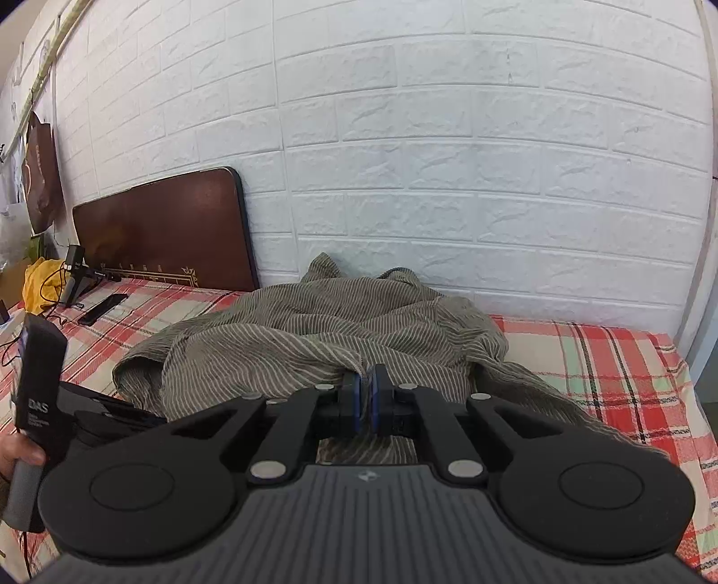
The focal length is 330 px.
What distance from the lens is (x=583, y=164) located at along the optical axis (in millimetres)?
364

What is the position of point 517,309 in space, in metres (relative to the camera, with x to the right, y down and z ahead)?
(0.233, 0.021, 0.491)

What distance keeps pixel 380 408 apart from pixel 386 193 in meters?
0.428

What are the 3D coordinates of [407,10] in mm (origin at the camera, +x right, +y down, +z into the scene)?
(54, -396, 339)

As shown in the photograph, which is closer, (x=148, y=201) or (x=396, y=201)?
(x=396, y=201)

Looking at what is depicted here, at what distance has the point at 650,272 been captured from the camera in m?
0.382

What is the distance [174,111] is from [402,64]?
46.7 centimetres

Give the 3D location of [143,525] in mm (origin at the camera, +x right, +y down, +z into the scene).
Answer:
(-36, 37, 35)

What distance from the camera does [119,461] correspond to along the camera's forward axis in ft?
0.157

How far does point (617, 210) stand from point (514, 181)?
0.164 m

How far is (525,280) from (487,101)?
0.266 metres

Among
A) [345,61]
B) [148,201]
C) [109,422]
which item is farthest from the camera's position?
[148,201]

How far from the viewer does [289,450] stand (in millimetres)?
63

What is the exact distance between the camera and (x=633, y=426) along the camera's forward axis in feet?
0.809

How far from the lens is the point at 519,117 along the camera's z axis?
0.368m

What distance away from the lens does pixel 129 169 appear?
63.1 centimetres

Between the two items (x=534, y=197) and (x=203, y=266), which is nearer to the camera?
(x=534, y=197)

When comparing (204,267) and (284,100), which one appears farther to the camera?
(204,267)

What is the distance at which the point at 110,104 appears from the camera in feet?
1.850

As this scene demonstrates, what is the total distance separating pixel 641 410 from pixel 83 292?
123.6 centimetres

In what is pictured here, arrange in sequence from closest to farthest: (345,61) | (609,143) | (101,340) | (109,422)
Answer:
(109,422)
(609,143)
(345,61)
(101,340)

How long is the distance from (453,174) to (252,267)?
0.401 meters

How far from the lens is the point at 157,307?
23.61 inches
